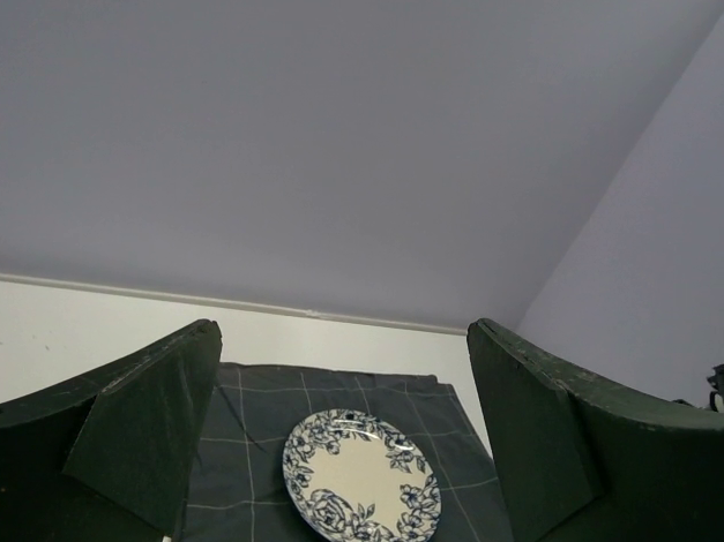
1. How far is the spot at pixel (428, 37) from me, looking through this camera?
about 67.7 centimetres
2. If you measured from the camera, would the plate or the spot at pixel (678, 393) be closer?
the plate
